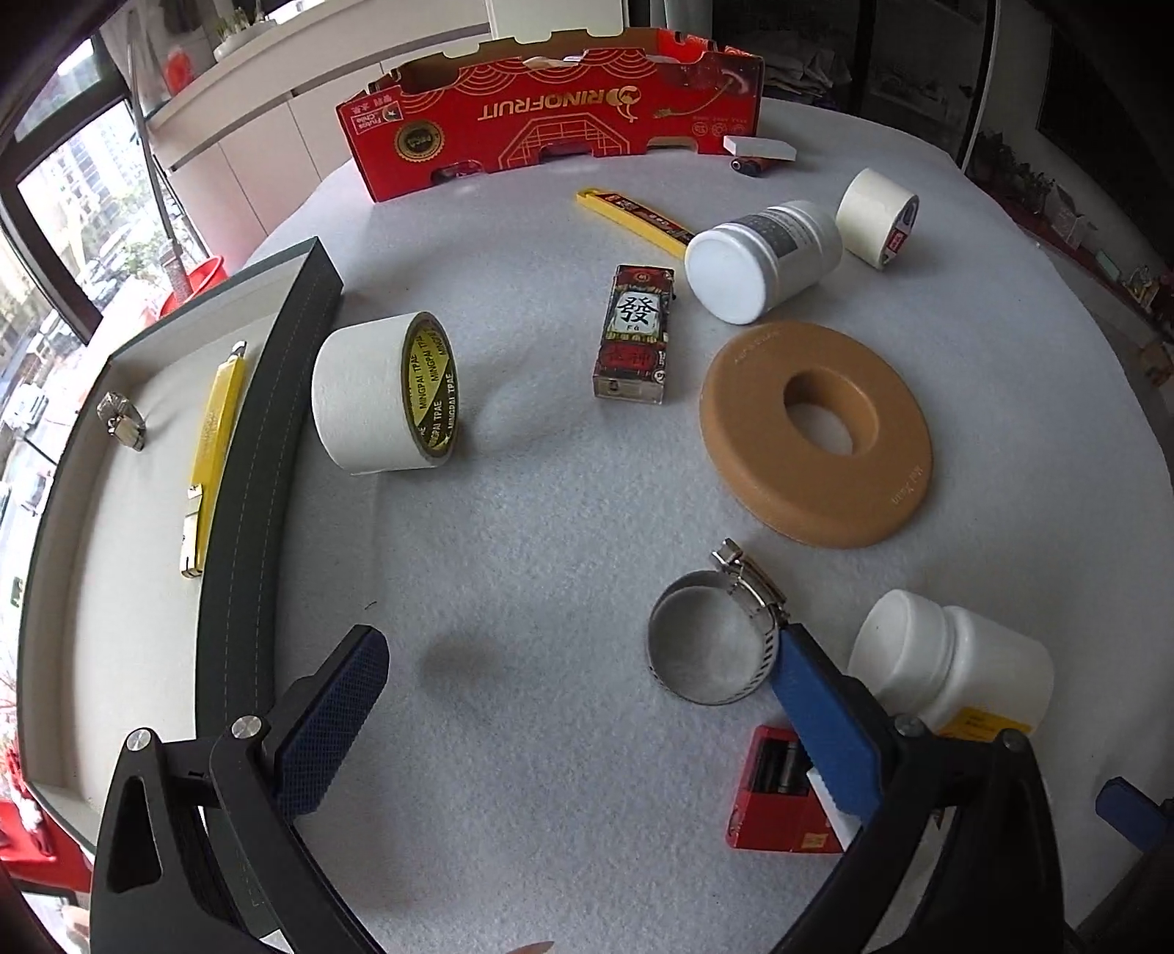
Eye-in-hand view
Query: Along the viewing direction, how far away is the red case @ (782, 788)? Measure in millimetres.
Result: 85 mm, roughly.
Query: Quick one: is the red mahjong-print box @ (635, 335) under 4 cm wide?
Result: Yes.
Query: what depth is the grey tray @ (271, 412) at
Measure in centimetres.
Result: Approximately 13.8 cm.
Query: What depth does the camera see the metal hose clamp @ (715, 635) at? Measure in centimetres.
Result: Maybe 11.4 cm.
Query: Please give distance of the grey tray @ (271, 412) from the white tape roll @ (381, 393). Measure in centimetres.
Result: Roughly 6.9 cm in a straight line.
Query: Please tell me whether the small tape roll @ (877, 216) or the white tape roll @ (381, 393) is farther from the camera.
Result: I'd go with the small tape roll.
